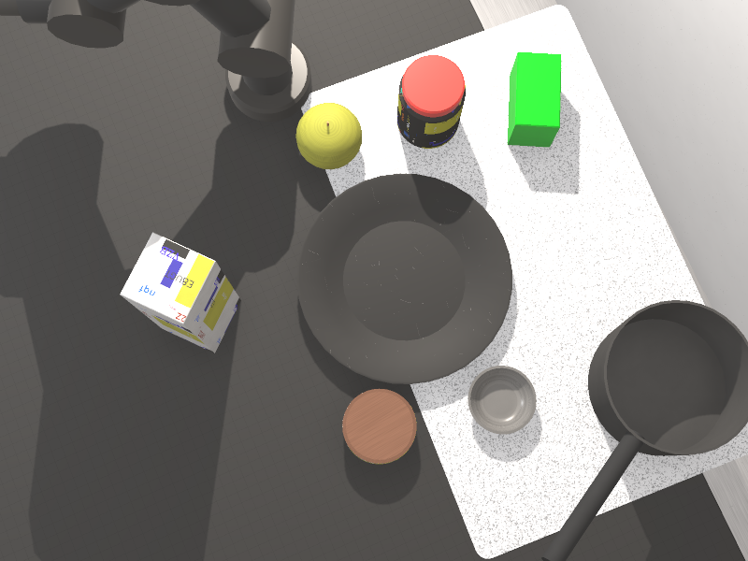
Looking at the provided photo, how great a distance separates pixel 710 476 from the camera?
5.855ft

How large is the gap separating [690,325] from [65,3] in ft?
2.584

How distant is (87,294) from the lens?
3.993ft

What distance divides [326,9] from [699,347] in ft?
2.056

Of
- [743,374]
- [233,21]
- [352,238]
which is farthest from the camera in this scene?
[352,238]

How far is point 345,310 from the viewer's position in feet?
3.962

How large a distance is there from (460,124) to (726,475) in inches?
35.81

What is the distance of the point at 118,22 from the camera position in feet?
3.493

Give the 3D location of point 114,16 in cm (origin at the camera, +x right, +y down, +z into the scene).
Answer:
(-27.2, -27.7, 105.9)

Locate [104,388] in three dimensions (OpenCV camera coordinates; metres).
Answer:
(-0.319, 0.128, 1.193)

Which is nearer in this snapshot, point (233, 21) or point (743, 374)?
point (233, 21)

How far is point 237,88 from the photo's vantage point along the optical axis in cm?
123.5

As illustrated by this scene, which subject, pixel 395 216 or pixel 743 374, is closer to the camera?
pixel 743 374

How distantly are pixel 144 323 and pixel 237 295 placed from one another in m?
0.123

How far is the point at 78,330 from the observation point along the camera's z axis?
120.8cm

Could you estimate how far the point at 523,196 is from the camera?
124.5 cm

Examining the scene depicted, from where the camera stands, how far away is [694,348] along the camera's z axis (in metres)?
1.202
